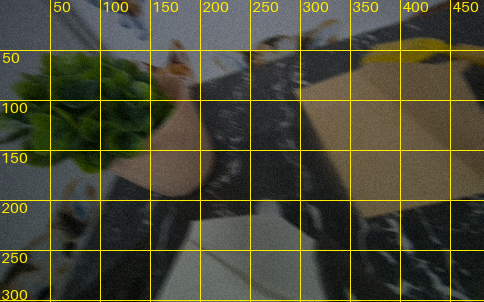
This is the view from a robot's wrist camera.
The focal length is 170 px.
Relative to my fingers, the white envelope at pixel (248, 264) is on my right.
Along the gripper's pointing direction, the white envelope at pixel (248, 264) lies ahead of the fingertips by 44 millimeters.
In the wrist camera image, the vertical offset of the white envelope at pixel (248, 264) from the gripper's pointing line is 95 millimeters down.
